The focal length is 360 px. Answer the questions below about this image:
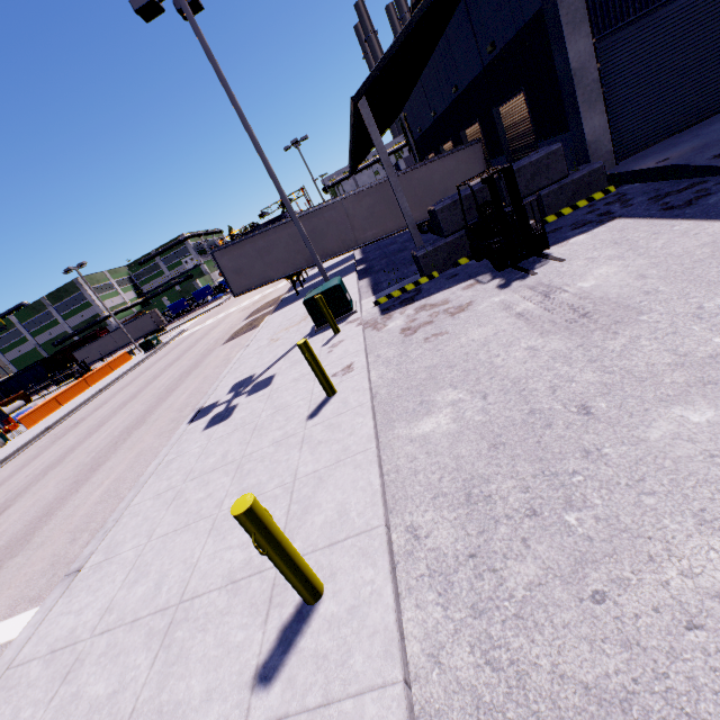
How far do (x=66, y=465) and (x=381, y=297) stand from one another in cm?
1242

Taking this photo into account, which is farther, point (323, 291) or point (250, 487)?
point (323, 291)

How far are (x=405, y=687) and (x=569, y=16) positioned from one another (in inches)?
580

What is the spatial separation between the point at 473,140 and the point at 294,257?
10935mm

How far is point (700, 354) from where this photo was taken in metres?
3.82

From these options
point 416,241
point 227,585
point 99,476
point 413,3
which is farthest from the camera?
point 413,3

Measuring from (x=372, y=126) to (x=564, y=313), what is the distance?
851 cm

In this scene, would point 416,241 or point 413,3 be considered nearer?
point 416,241

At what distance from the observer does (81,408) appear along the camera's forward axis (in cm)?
2364

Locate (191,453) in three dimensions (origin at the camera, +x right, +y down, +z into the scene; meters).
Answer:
(-3.52, 1.97, 7.53)

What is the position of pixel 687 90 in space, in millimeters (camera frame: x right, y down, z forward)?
(9878, -8116, 10844)

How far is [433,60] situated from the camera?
19.6 metres

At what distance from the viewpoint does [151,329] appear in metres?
55.9

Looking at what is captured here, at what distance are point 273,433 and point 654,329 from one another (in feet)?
19.4

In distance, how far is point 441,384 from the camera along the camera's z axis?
18.6 feet

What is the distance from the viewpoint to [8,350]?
239 feet

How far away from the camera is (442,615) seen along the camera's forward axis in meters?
2.78

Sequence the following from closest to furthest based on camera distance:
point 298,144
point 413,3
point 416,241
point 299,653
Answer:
1. point 299,653
2. point 416,241
3. point 413,3
4. point 298,144

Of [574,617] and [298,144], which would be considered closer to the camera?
[574,617]

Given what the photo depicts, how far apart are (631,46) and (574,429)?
13.1 m

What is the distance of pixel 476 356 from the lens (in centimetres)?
594

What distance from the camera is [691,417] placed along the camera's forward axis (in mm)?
3248

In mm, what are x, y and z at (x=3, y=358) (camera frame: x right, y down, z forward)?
(-72511, -344, 73312)
